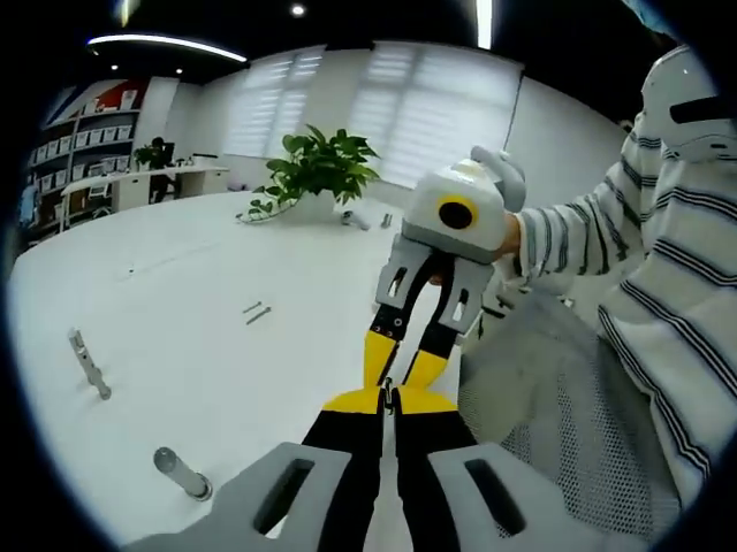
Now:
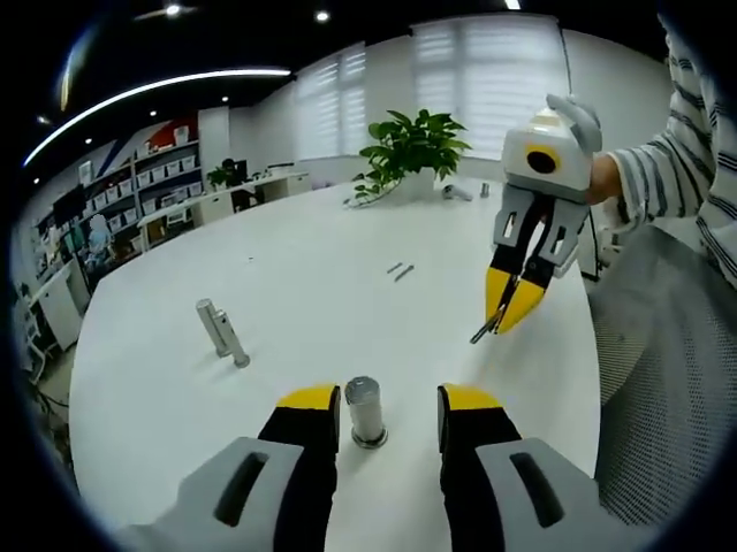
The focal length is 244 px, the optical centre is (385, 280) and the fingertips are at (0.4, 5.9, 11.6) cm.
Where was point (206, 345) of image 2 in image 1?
[78, 371]
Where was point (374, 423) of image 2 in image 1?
[192, 483]
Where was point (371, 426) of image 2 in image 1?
[189, 485]
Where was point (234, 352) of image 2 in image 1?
[97, 384]
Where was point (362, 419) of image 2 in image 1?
[178, 481]
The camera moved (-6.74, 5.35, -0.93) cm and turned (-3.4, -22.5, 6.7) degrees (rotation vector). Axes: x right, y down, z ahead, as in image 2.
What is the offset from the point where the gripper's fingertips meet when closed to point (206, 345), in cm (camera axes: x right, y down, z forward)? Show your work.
In image 1: (78, 371)
Lens distortion: too large to triangulate
Depth by eye ~ 22.8 cm
Right of the camera ~ -21.5 cm
Down from the camera ~ 7.8 cm
Offset = (right, down, depth) - fingertips = (-21.5, 7.8, 22.8) - (0.4, 5.9, 11.6) = (-21.9, 1.9, 11.2) cm
Is that point where the fingertips would close? no
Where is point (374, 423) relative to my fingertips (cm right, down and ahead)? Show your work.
In image 1: (192, 483)
Lens distortion: too large to triangulate
Depth by eye ~ 13.4 cm
Right of the camera ~ -0.7 cm
Down from the camera ~ 8.9 cm
Offset = (right, down, depth) - fingertips = (-0.7, 8.9, 13.4) - (0.4, 5.9, 11.6) = (-1.1, 3.0, 1.8) cm
Is that point where the fingertips would close? no
